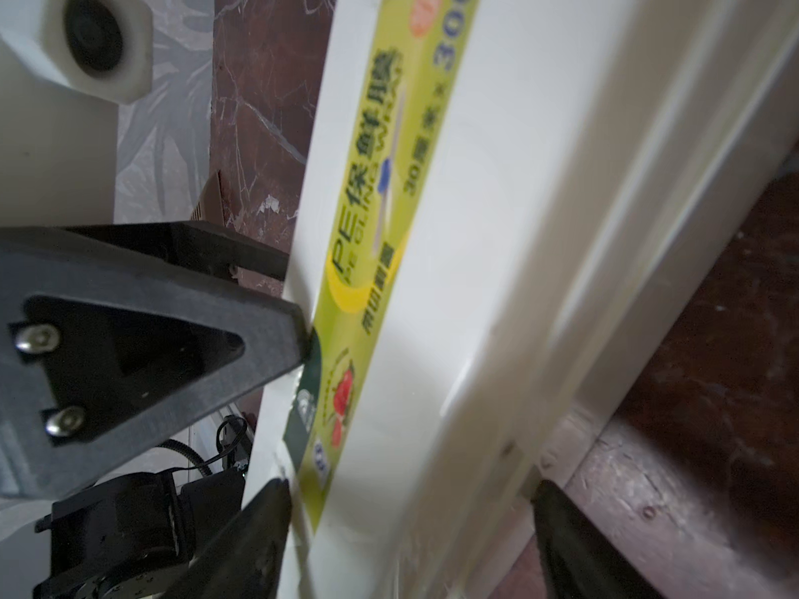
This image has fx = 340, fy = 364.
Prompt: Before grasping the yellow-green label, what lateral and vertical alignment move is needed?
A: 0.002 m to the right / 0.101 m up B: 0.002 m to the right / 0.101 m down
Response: A

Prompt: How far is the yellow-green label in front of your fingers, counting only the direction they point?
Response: 0.005 m

